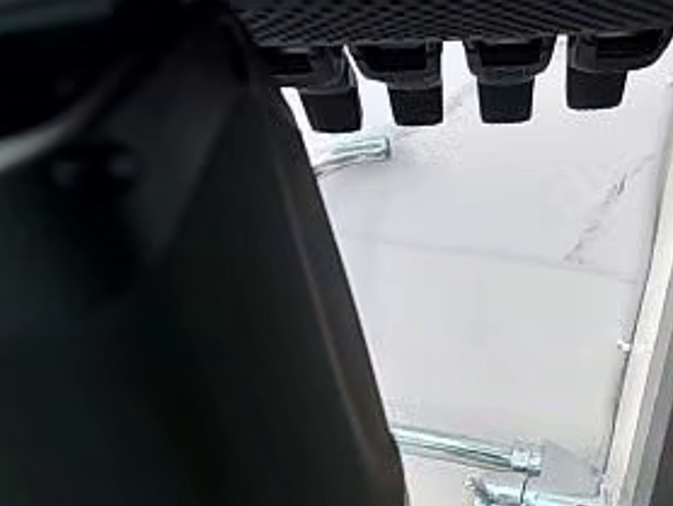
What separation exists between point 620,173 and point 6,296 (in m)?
0.524

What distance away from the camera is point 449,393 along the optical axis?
613mm

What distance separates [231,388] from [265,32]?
39mm

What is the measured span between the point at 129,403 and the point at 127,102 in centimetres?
2.0

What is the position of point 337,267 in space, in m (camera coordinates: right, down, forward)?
(0.000, 0.002, 0.077)

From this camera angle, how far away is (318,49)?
0.339 ft

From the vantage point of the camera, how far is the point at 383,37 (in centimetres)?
8.3

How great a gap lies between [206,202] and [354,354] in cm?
2.6

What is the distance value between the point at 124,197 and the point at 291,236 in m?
0.017

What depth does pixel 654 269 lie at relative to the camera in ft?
1.724

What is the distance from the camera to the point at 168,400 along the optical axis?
0.175 feet

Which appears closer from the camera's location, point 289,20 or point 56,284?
point 56,284

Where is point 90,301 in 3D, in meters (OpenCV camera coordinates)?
(-0.015, 0.003, 0.050)

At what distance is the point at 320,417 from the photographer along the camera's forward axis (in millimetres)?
65

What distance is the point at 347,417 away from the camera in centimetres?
6.8

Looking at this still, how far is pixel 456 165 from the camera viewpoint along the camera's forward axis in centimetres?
55.2

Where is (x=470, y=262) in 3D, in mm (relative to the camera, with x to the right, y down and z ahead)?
(106, 9, 573)

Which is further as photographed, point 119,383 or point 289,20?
point 289,20

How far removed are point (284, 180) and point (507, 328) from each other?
0.540 meters

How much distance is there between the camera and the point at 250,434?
0.058m
